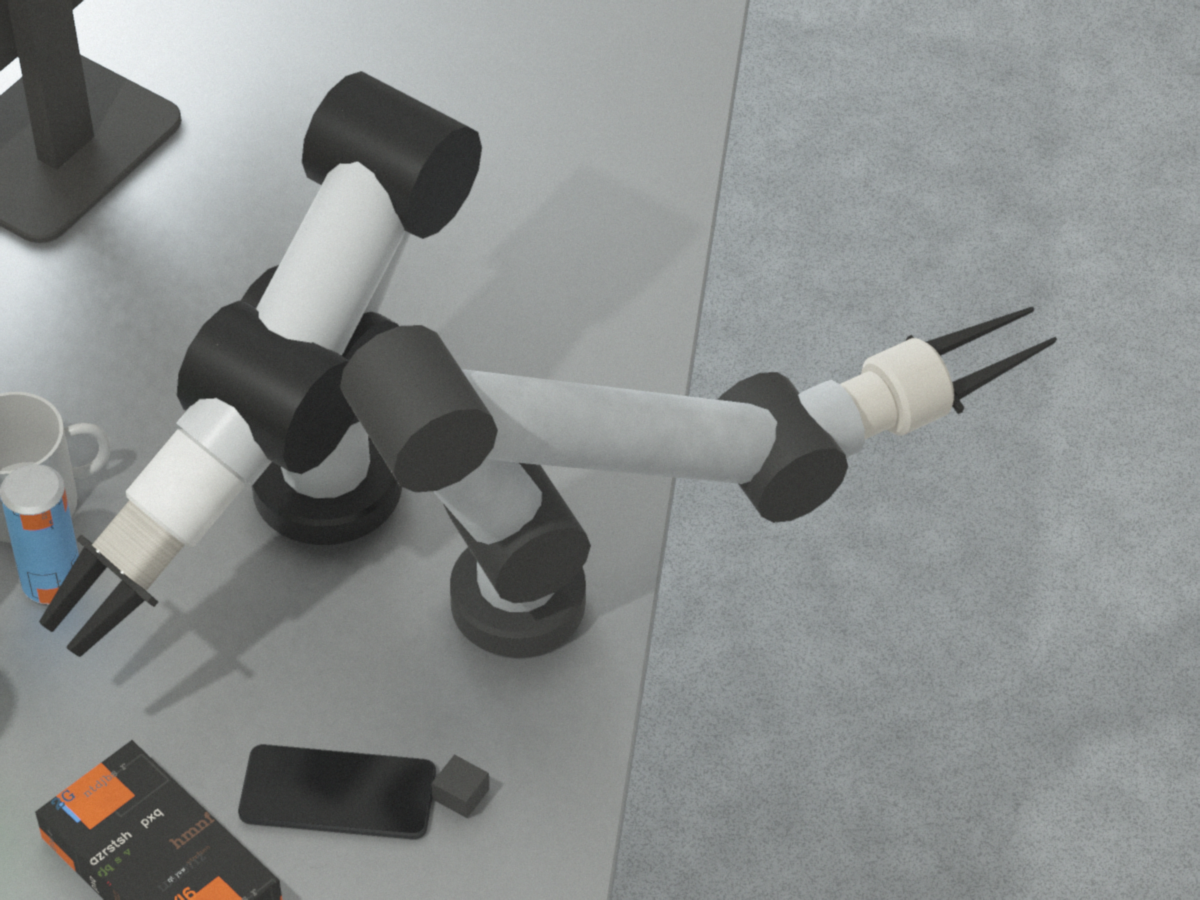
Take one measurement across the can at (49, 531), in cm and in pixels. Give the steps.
Actual span ≈ 5.2 cm
Edge pixels: (11, 540), (72, 526)
Apparent span = √((72 - 11)² + (540 - 526)²) = 63 px
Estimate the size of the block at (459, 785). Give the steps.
Actual span ≈ 4.0 cm
Edge pixels: (439, 774), (482, 798)
Apparent span = √((482 - 439)² + (798 - 774)²) = 49 px
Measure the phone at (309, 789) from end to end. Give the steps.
Actual span ≈ 15.5 cm
Edge pixels: (243, 783), (431, 800)
Apparent span = √((431 - 243)² + (800 - 783)²) = 189 px
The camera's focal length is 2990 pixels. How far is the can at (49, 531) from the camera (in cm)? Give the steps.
Distance from the camera = focal length · actual span / apparent span = 2990 · 5.2 / 63 = 246.8 cm
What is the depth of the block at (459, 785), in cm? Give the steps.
Distance from the camera = focal length · actual span / apparent span = 2990 · 4.0 / 49 = 244.1 cm
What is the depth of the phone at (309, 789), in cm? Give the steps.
Distance from the camera = focal length · actual span / apparent span = 2990 · 15.5 / 189 = 245.2 cm
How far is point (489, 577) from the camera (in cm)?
246.0
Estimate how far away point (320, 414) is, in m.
2.375
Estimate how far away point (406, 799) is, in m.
2.445
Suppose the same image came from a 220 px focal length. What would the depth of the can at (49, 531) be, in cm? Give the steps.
Distance from the camera = focal length · actual span / apparent span = 220 · 5.2 / 63 = 18.2 cm
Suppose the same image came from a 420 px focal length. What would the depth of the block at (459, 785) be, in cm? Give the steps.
Distance from the camera = focal length · actual span / apparent span = 420 · 4.0 / 49 = 34.3 cm
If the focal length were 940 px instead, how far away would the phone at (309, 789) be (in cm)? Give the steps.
Distance from the camera = focal length · actual span / apparent span = 940 · 15.5 / 189 = 77.1 cm
